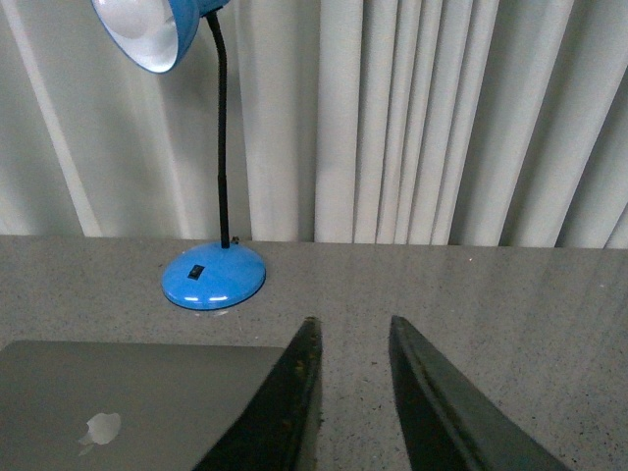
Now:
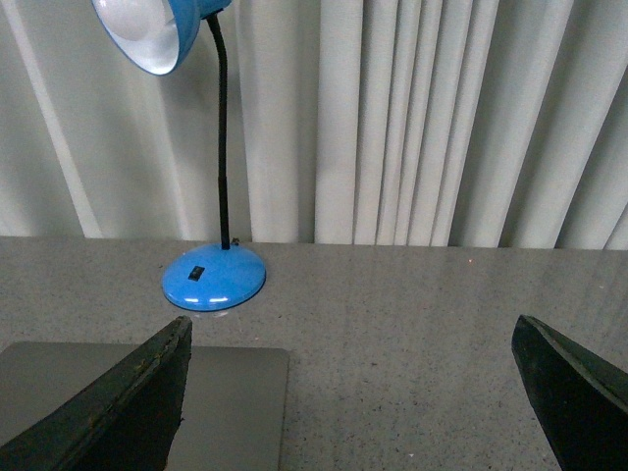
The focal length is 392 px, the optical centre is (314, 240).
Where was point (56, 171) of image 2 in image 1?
[56, 170]
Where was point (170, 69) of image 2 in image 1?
[169, 67]
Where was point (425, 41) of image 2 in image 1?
[425, 39]
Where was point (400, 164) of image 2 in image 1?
[400, 162]
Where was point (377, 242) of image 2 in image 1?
[377, 241]
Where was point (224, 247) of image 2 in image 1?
[223, 246]
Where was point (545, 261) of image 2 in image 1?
[545, 260]
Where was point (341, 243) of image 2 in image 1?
[341, 242]
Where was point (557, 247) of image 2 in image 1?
[558, 246]
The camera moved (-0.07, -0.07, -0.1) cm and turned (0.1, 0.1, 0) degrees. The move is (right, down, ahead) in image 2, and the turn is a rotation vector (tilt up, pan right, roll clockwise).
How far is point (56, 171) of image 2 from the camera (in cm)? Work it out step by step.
In image 1: (56, 170)
Lens distortion: small
Without the rotation = (56, 170) rotated by (-0.1, -0.1, 0) degrees = (55, 171)
Parallax in x = 55 − 56 = -1 px, too small to triangulate
Depth ≈ 62.7 cm
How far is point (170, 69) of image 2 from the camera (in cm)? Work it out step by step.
In image 1: (169, 67)
Lens distortion: small
Without the rotation = (169, 67) rotated by (-0.1, -0.1, 0) degrees = (168, 68)
Parallax in x = 168 − 170 = -2 px, too small to triangulate
Depth ≈ 36.9 cm
